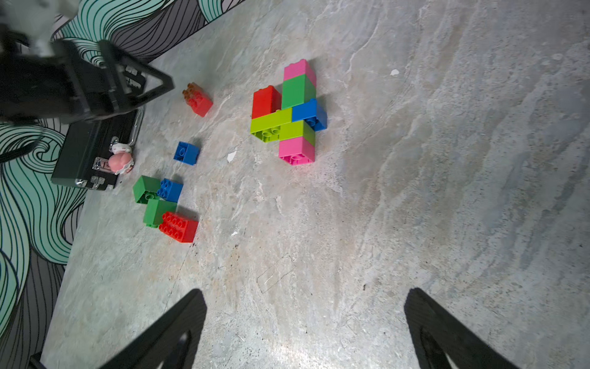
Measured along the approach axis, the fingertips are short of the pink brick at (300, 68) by 23.4 cm.
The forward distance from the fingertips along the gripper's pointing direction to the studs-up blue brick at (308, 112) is 18.6 cm.
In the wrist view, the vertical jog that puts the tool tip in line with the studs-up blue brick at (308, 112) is 4.9 cm up.
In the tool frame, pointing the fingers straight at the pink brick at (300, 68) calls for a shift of 0.3 cm left and 9.1 cm up.
